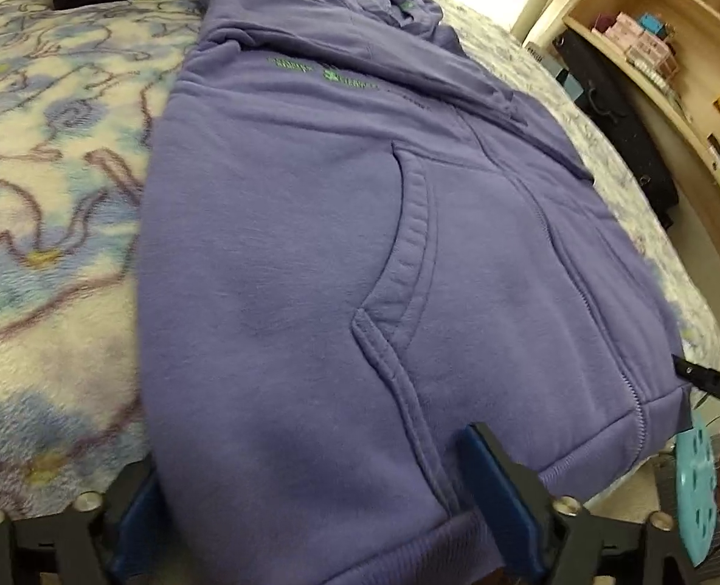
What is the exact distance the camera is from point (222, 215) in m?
0.126

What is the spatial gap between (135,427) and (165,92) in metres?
0.199

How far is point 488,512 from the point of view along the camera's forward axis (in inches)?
3.24

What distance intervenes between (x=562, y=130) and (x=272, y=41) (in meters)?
0.439

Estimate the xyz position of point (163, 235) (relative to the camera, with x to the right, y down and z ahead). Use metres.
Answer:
(-0.064, -0.020, 0.111)

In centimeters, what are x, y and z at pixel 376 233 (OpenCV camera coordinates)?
(0.7, -2.4, 15.2)

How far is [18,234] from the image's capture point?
94 millimetres

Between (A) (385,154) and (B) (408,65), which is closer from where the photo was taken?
(A) (385,154)

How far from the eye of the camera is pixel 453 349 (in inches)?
5.02

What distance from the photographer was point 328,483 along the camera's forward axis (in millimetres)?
86

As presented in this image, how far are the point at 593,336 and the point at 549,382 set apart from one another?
2.67 inches

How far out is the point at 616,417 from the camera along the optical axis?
15.1 centimetres

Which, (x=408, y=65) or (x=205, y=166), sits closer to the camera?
(x=205, y=166)

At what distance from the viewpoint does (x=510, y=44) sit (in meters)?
0.808

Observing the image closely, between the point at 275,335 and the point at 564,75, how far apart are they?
5.253ft

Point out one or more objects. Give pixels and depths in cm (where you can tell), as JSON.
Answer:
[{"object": "wooden shelf", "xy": [693, 68]}, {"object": "purple zip hoodie", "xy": [328, 232], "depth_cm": 14.2}, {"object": "black case", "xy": [614, 117], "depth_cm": 96.5}]

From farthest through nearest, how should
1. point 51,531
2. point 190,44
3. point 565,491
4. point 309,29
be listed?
point 309,29
point 190,44
point 565,491
point 51,531

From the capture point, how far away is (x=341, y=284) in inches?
4.96
